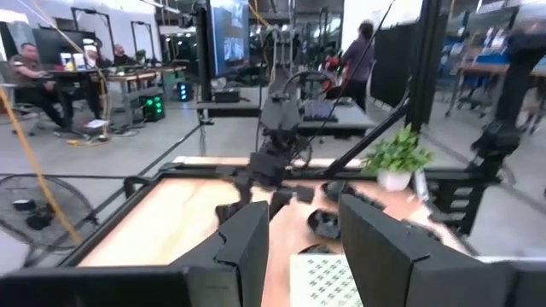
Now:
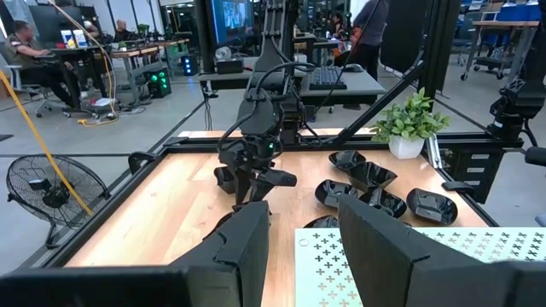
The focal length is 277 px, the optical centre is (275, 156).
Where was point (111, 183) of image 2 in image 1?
[97, 206]
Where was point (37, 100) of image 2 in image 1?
[28, 119]
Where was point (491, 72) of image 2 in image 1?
[473, 110]
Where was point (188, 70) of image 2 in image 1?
[184, 96]
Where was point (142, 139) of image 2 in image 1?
[132, 162]
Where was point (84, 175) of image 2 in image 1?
[73, 196]
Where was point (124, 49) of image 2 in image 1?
[121, 73]
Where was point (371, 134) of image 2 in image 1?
[360, 167]
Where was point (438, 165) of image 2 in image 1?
[425, 198]
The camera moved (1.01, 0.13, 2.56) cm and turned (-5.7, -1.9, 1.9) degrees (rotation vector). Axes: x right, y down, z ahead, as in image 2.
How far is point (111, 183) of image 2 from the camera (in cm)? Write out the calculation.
Match in image 1: (97, 206)
Lens distortion: small
Without the rotation = (97, 206) rotated by (5.7, 1.9, -1.9) degrees = (113, 183)
Shift in x = 113 - 111 = 2 px, too small to triangulate
Depth ≈ 252.5 cm
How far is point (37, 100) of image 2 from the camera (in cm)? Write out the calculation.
Match in image 1: (28, 119)
Lens distortion: small
Without the rotation = (28, 119) rotated by (5.7, 1.9, -1.9) degrees = (39, 100)
Shift in x = 39 - 37 = 2 px, too small to triangulate
Depth ≈ 510.0 cm
